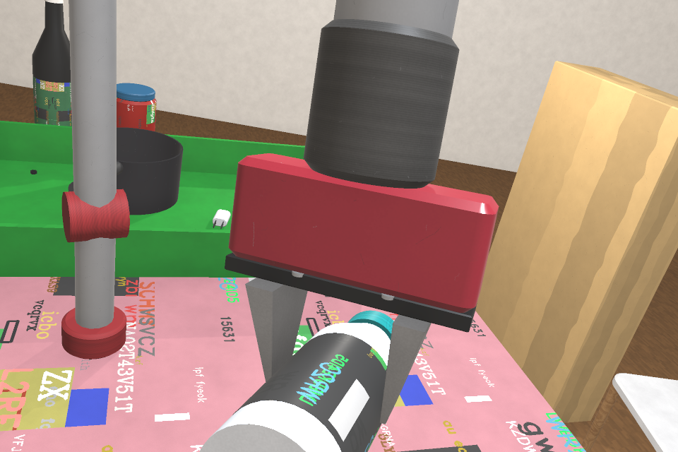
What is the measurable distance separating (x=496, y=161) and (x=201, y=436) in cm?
444.0

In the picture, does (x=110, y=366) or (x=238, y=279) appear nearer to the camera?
(x=110, y=366)

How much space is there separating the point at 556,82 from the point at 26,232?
1.887 metres

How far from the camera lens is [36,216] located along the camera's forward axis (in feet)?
2.995

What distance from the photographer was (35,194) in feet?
3.201

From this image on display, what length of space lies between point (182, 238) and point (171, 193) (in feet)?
0.728

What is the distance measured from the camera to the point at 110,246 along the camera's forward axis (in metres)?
0.624

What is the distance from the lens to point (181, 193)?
108.7cm

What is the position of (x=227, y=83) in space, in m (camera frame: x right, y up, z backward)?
(-0.838, 1.072, -4.392)

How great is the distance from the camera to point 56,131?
3.518 feet

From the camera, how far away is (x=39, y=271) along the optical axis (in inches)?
30.60

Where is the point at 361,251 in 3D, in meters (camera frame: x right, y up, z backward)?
(0.008, -0.009, -0.200)

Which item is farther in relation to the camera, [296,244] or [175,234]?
[175,234]

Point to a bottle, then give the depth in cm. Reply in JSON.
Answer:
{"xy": [318, 395], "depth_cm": 18.6}

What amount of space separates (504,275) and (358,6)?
7.538ft

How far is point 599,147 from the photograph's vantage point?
190.1 centimetres

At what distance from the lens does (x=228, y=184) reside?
3.812 ft

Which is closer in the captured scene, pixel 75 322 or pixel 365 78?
pixel 365 78
